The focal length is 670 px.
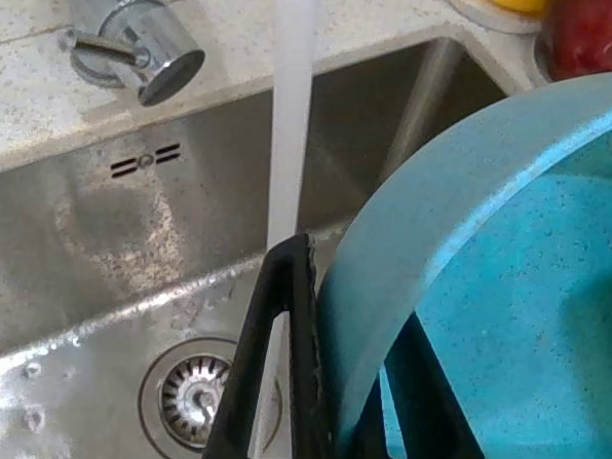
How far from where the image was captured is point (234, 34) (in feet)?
1.603

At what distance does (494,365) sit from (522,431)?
0.019 m

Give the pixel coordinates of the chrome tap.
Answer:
(126, 15)

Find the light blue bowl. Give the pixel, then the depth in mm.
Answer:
[582,384], 165 mm

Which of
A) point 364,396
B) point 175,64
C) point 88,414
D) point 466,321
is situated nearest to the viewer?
point 364,396

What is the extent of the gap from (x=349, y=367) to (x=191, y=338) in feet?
1.625

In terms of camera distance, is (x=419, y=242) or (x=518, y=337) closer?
(x=419, y=242)

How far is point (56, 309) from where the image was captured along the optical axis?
1.665 ft

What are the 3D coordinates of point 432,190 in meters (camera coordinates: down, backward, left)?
(-0.005, -0.101, -0.018)

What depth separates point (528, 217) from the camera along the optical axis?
0.153 m

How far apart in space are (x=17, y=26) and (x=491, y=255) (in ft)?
1.328

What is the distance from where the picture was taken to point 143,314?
569mm

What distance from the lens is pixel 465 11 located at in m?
0.545

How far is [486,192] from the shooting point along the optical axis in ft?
0.289

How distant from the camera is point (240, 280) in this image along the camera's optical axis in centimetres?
59.6

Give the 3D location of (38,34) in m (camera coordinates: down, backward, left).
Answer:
(-0.130, -0.449, 0.180)

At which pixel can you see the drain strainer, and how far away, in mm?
(197, 400), 541 mm

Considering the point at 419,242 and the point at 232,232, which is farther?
the point at 232,232

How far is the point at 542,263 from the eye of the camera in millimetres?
158
